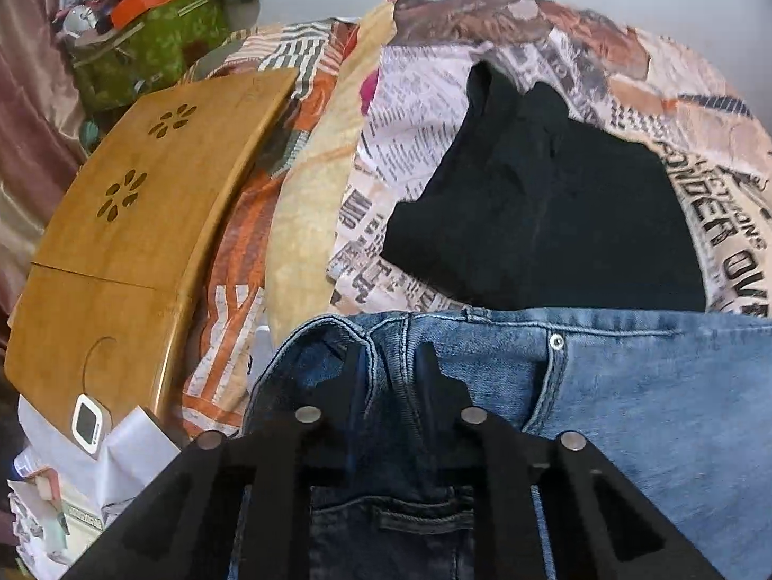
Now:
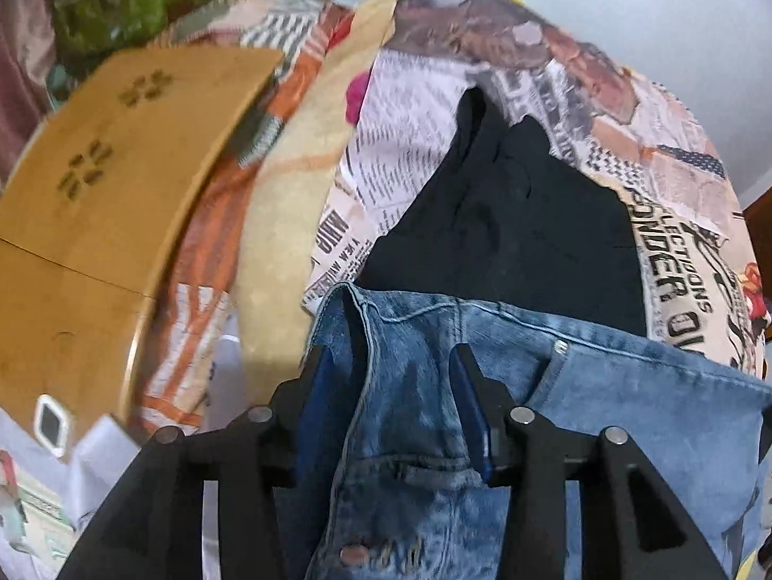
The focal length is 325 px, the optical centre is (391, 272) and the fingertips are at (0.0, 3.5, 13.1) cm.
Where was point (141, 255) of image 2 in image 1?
[176, 259]
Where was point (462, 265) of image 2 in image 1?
[492, 222]
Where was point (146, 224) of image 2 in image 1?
[180, 232]
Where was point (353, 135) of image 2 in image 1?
[367, 121]
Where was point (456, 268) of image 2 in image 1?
[486, 226]
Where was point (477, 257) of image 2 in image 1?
[507, 214]
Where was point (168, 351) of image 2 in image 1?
[207, 350]
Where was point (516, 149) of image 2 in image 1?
[531, 112]
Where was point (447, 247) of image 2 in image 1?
[474, 208]
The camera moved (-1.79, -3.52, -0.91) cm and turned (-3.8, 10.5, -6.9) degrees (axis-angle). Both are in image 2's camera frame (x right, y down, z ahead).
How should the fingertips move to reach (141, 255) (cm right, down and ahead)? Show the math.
Match in image 1: (176, 259)
Lens distortion: too large to triangulate
Estimated depth: about 20.3 cm
Right of the camera: about -19.9 cm
Down from the camera: about -1.3 cm
From the fingertips = (right, down, depth) - fingertips = (-19.9, -1.3, 20.3) - (0.0, 3.5, 13.1) = (-19.9, -4.8, 7.2) cm
Would closing now pinch that exact spot? no
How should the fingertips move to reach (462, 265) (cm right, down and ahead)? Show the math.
Match in image 1: (492, 222)
Lens distortion: small
Corrected for the turn = (492, 222) rotated by (3.8, -10.5, 6.9) degrees = (437, 211)
Parallax in y = 211 - 265 = -54 px
Pixels from centre = 211 - 272 = -61 px
Depth = (focal length * move down - pixels from centre * move ahead) / parallax = (325 * (-3.52) - (-61) * (-0.91)) / (-54) = (-1144 - 55.51) / (-54) = -1199.51 / (-54) = 22.2 cm
Right of the camera = (x - centre x) * depth / focal length = (462 - 391) * 22.2 / 325 = 4.8 cm
Down from the camera = (y - centre y) * depth / focal length = (265 - 272) * 22.2 / 325 = -0.5 cm
From the fingertips = (right, down, depth) - fingertips = (4.8, -0.5, 22.2) - (0.0, 3.5, 13.1) = (4.8, -4.0, 9.1) cm
Would closing now pinch that exact spot? no
